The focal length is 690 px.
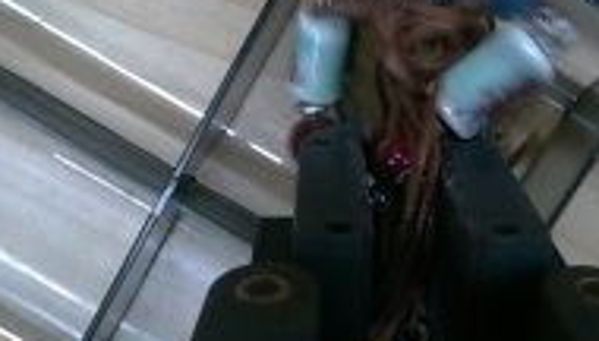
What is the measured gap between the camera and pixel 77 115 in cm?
14.5

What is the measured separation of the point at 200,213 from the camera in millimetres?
146

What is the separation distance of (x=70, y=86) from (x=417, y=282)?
0.09 m

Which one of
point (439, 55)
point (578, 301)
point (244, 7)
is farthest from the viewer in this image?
point (244, 7)

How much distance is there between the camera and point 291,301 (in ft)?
0.23

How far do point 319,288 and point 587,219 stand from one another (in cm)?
8.4

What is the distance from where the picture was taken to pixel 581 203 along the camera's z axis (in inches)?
5.43

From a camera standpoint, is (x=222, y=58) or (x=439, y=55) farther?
(x=222, y=58)

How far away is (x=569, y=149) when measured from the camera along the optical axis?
128 millimetres

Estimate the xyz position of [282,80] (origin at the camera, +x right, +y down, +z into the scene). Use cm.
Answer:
(-0.3, -1.8, 13.9)

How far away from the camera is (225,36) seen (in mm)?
139

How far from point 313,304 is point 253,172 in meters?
0.08

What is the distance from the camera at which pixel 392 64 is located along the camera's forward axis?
107 mm

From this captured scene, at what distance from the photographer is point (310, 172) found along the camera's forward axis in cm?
9.1

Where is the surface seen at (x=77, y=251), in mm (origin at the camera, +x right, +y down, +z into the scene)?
(-48, 17, 151)

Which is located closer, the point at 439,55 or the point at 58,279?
the point at 439,55

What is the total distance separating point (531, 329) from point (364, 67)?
0.184 ft
